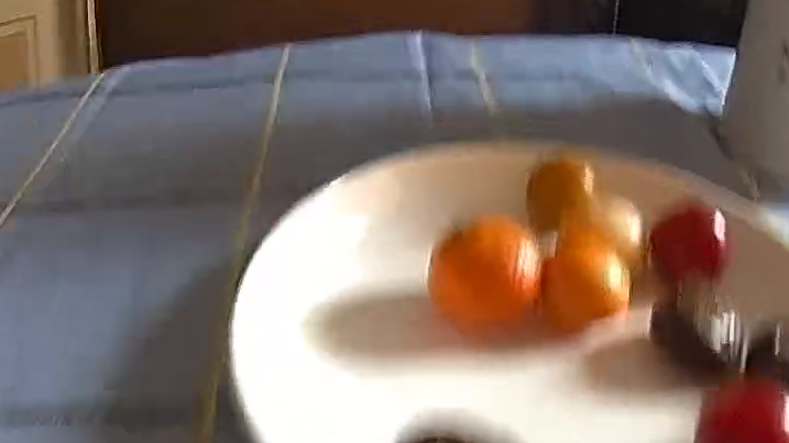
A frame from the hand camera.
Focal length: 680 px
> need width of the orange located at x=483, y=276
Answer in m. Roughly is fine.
0.04
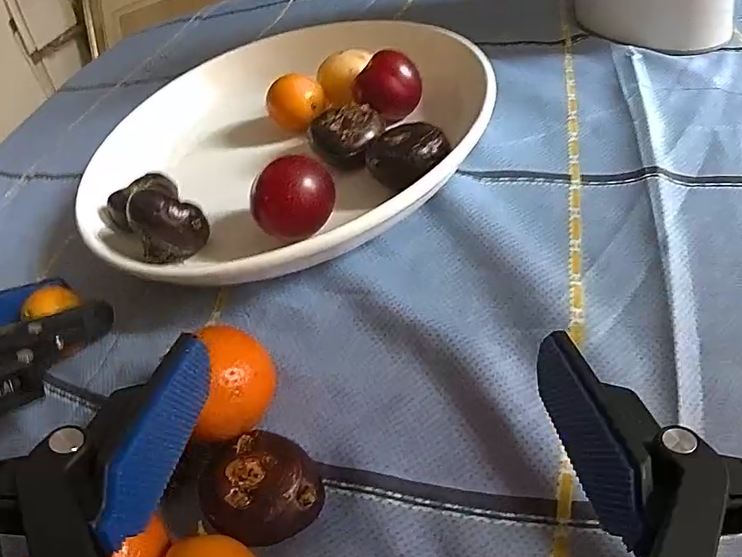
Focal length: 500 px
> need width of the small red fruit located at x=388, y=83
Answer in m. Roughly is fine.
0.04
